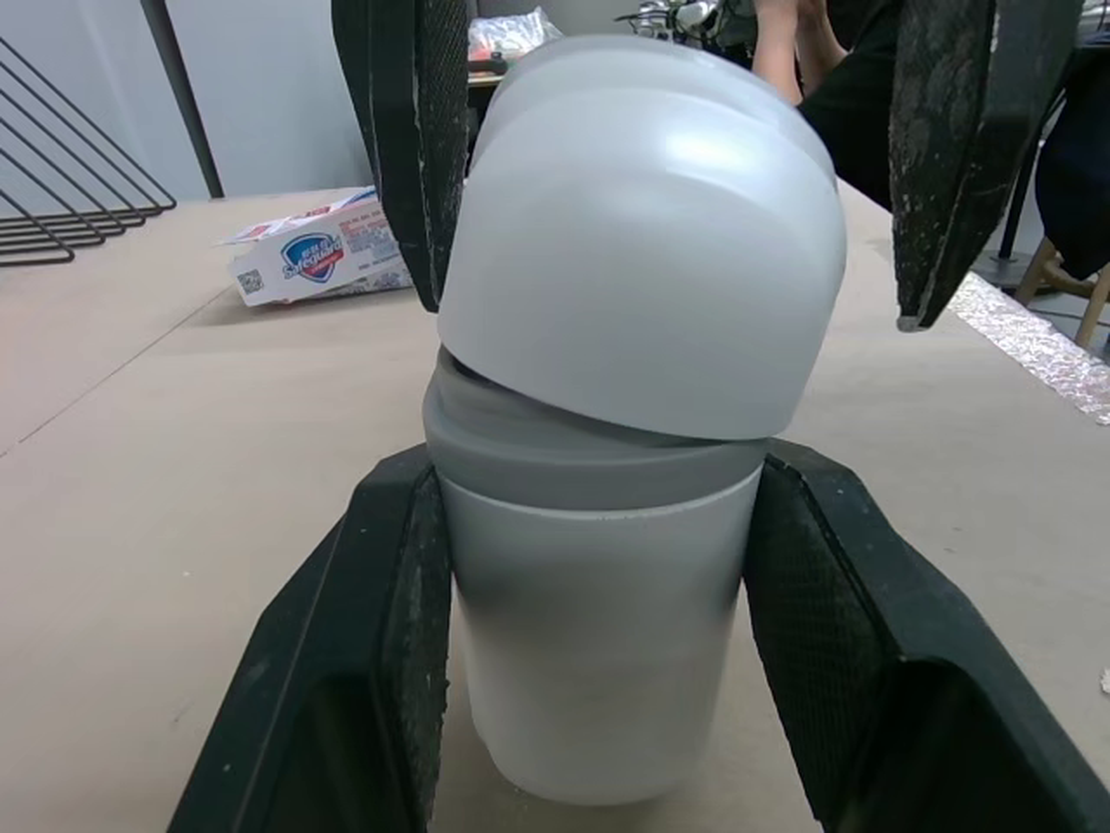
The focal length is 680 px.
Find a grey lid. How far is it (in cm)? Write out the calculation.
Location: (514, 450)
Endpoints: (424, 411), (711, 493)
Size in the image = √((711 − 424)² + (493 − 411)²) = 298 px
Physical size ≈ 3.5 cm
Depth = focal length × physical size / size in the image = 680 × 3.5 / 298 = 8.0 cm
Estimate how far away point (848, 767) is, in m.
0.06
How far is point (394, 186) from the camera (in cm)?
8.4
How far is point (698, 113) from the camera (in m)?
0.07
